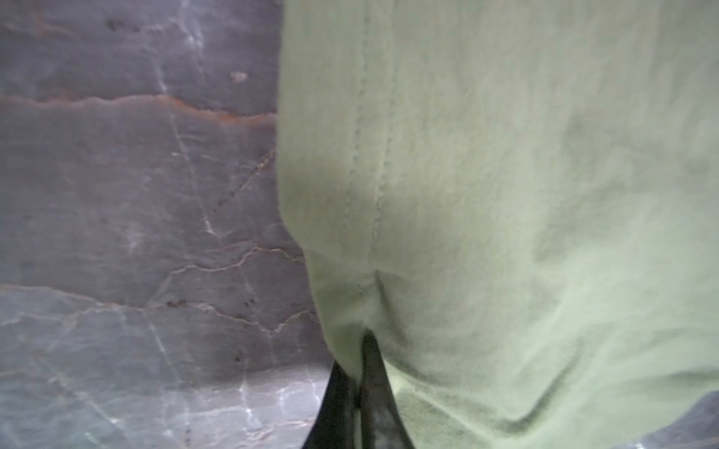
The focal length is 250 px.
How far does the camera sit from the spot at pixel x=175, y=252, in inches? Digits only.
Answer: 3.0
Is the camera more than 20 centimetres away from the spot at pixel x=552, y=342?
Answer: no
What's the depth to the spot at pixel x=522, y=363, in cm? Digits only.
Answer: 9.3
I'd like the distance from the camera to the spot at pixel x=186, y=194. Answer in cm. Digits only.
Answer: 7.3
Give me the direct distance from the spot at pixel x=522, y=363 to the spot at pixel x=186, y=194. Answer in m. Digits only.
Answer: 0.126
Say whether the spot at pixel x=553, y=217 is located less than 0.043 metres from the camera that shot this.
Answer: no
